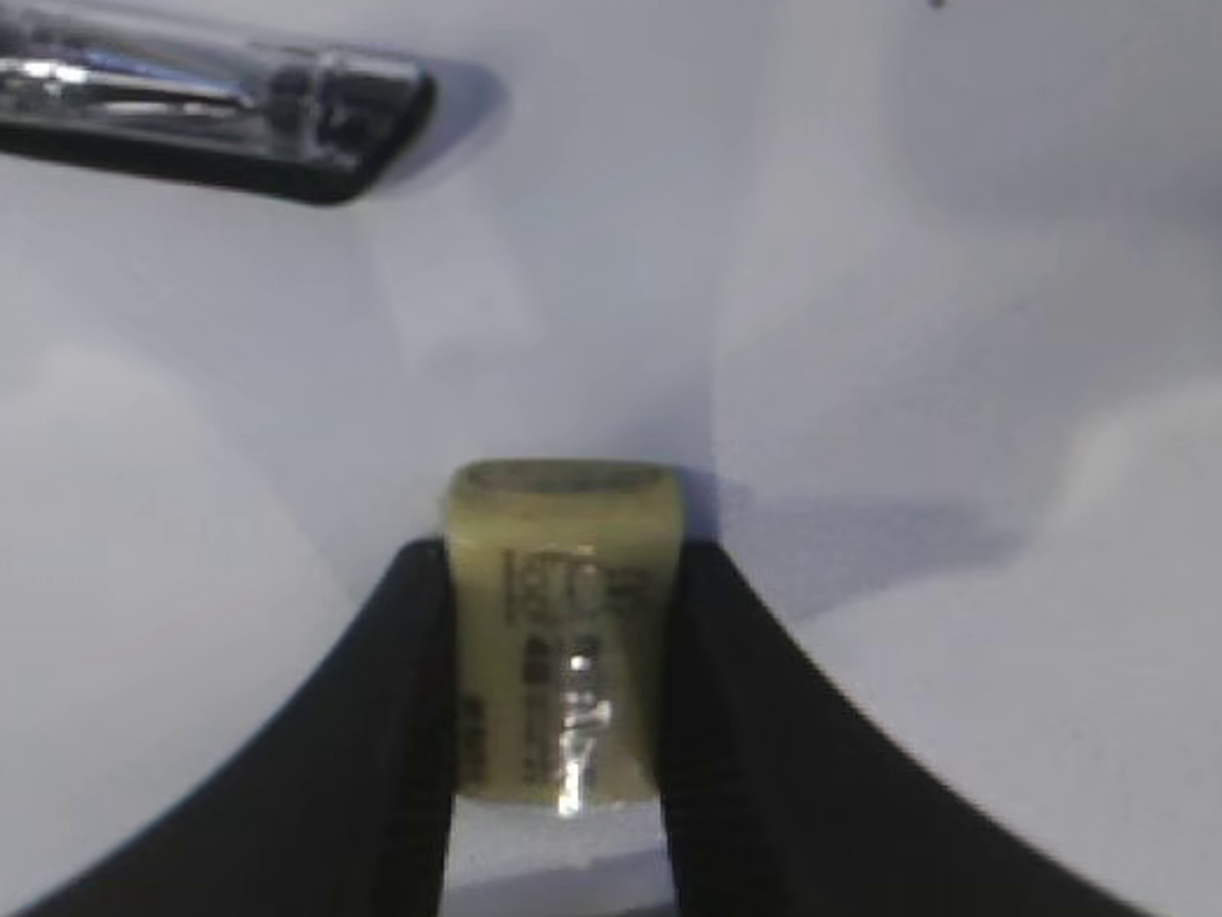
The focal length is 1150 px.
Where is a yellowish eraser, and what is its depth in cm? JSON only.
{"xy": [565, 640], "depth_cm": 10.7}
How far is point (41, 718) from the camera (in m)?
0.126
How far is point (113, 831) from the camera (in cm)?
13.3
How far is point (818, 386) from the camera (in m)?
0.110
